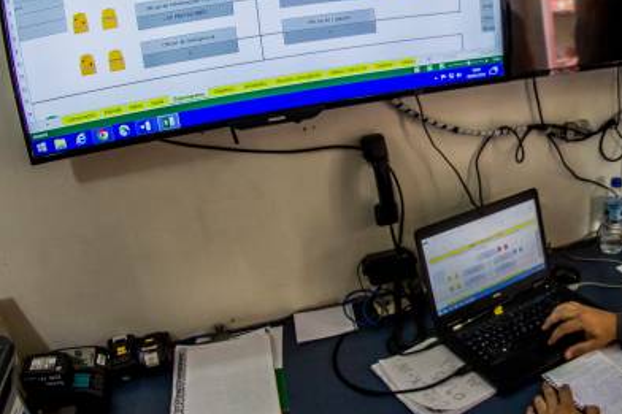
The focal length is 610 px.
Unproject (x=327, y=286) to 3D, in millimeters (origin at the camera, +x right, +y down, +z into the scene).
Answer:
(68, 236, 1912)

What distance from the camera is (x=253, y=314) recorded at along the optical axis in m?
1.92

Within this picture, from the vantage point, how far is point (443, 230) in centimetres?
160

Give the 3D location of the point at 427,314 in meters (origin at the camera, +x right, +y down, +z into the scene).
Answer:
(0.34, 0.31, 1.75)

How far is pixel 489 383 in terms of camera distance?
1461 millimetres

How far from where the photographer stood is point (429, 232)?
1.59m

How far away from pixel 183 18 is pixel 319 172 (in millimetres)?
552

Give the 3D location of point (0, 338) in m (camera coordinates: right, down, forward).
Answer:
(-0.61, 0.27, 1.51)

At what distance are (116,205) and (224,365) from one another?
0.50 m

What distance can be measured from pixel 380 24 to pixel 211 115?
0.45 m

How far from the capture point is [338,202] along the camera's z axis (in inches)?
71.4

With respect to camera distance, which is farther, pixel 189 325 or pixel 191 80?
pixel 189 325

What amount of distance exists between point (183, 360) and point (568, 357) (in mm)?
1007

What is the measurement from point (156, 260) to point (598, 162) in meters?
1.40

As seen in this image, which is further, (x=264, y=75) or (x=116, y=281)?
(x=116, y=281)

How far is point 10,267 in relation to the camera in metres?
1.81

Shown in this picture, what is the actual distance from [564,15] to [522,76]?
0.21 metres

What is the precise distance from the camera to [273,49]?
1.47 meters

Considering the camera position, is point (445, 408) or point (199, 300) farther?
point (199, 300)

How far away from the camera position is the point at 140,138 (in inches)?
59.5

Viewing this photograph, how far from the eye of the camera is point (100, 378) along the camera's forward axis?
1749 millimetres
